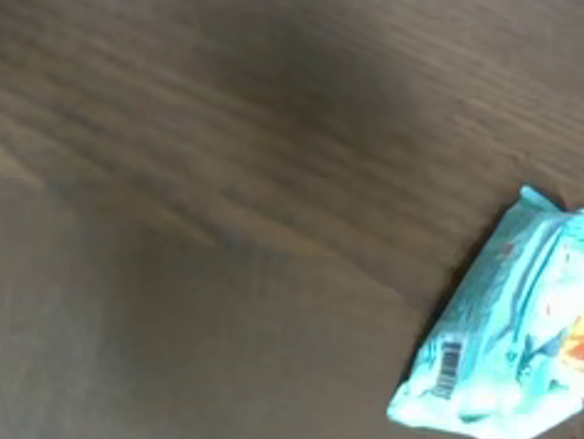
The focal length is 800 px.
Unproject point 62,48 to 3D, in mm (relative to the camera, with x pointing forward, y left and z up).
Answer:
(354, 98, 73)

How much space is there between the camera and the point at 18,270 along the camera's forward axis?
1.053 feet

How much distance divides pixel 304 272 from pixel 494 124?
0.407ft

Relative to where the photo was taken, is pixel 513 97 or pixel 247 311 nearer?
pixel 247 311

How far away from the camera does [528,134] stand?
1.304 ft

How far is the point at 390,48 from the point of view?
393mm

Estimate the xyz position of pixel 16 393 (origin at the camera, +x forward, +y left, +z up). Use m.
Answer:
(0.307, 0.107, -0.068)

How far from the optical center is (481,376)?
314 mm

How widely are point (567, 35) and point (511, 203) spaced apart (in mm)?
101

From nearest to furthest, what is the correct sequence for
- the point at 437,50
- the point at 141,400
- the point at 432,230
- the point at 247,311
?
the point at 141,400
the point at 247,311
the point at 432,230
the point at 437,50

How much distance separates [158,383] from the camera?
0.321 meters

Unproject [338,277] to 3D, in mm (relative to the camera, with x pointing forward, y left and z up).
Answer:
(352, -21, -26)

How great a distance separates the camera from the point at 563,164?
1.304ft

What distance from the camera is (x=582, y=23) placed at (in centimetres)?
42.6

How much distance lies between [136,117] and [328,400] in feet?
0.482

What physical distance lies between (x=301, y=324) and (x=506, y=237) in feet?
0.327

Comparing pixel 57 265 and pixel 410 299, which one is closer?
pixel 57 265

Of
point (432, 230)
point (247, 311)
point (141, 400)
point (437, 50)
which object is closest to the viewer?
point (141, 400)

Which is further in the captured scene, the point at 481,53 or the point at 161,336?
the point at 481,53

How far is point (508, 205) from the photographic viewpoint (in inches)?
15.07

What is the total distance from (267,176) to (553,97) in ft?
0.510

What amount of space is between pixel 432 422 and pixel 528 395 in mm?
42

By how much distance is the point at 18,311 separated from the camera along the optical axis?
0.316 meters
